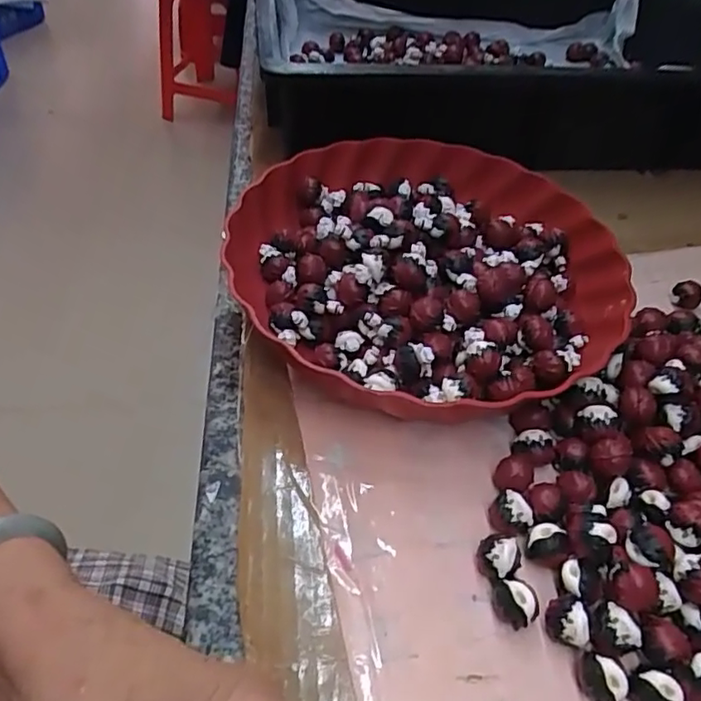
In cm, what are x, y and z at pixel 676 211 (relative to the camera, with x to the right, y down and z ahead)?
(29.0, -12.3, 52.6)

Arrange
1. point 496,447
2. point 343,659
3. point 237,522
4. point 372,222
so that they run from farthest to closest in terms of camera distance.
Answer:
point 372,222 > point 496,447 > point 237,522 > point 343,659

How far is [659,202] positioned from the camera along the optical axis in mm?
536

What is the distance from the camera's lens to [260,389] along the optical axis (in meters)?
0.351

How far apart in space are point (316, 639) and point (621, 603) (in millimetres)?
132

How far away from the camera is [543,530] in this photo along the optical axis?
277 millimetres

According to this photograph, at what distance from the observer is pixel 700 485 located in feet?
0.999

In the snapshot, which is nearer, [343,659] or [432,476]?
[343,659]

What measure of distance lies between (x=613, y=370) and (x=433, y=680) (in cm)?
21.1

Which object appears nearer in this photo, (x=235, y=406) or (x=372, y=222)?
(x=235, y=406)

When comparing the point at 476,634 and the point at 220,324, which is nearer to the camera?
the point at 476,634

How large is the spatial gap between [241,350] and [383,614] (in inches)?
7.03

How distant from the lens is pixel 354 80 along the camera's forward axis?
441 mm

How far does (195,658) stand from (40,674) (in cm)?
4.7

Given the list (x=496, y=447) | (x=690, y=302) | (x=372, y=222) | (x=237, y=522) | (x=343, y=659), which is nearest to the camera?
(x=343, y=659)

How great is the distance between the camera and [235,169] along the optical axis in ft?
1.675

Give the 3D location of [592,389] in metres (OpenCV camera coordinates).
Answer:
(0.132, 0.021, 0.323)

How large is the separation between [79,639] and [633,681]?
0.214 metres

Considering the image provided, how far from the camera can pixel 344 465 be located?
0.311 meters

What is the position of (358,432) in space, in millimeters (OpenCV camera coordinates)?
(4, 45, 324)

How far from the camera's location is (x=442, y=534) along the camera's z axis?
29.0 centimetres

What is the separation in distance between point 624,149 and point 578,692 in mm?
459

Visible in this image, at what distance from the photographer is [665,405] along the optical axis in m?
0.320
